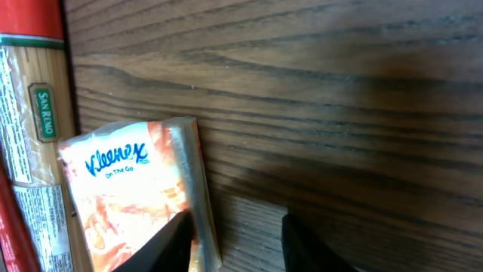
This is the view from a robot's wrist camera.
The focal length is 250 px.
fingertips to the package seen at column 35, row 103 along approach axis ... 6 centimeters
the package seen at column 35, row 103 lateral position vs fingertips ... Left: 11 centimeters
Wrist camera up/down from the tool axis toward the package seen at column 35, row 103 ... Up
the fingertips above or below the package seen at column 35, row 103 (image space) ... Below
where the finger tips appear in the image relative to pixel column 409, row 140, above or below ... Below
